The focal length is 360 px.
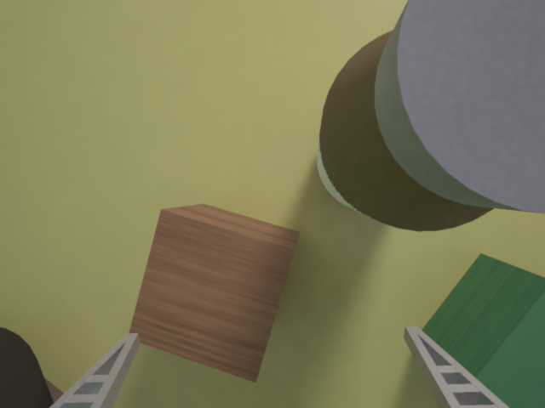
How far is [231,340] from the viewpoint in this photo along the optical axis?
0.127 meters

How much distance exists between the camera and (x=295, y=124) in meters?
0.171

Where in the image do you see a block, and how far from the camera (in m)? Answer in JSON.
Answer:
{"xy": [214, 287], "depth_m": 0.127}

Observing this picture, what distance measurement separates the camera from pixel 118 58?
7.09 inches

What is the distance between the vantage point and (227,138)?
0.575ft

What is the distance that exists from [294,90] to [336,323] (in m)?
0.115

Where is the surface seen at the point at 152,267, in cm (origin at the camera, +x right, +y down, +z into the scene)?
(-4.4, 2.3, 12.9)

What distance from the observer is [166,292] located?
129 mm

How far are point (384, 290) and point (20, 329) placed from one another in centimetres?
19.3

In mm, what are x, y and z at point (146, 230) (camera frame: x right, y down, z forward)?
(-64, 14, 182)

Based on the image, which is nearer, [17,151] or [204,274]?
[204,274]

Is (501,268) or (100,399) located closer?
(100,399)

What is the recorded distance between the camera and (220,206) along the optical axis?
177 millimetres

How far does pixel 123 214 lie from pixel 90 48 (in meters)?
0.086

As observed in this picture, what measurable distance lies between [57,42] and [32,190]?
78mm

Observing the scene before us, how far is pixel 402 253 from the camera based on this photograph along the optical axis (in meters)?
0.168

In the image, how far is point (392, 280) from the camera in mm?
169

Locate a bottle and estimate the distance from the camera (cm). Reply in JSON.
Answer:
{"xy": [441, 116], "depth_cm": 3.4}

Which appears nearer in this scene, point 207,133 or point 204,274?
point 204,274
